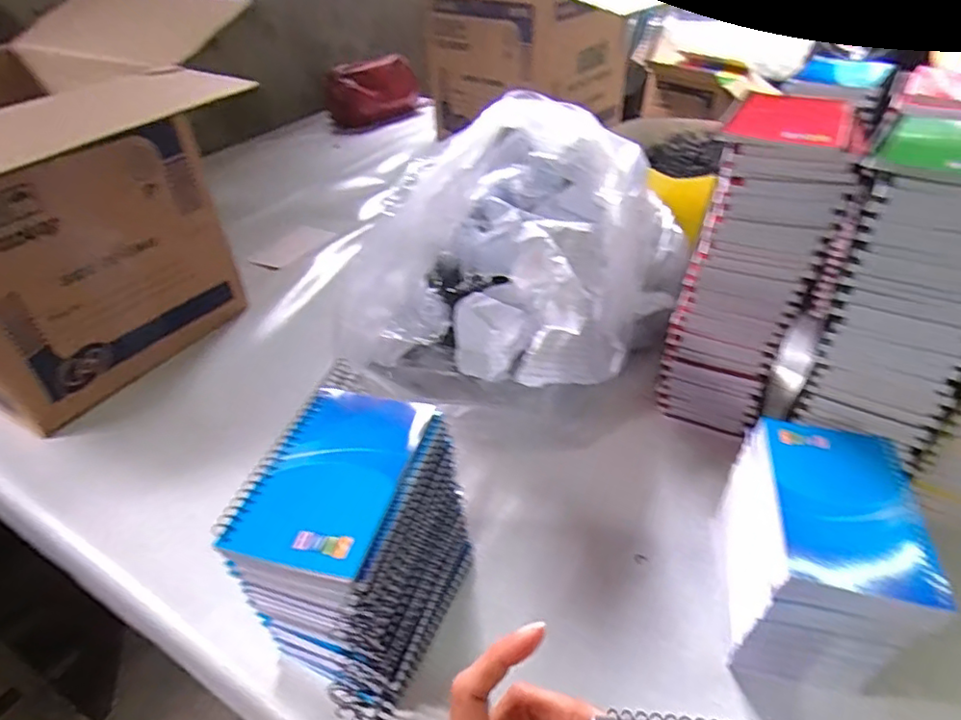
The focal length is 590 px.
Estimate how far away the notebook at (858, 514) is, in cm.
35.4
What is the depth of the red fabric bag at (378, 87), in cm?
136.6
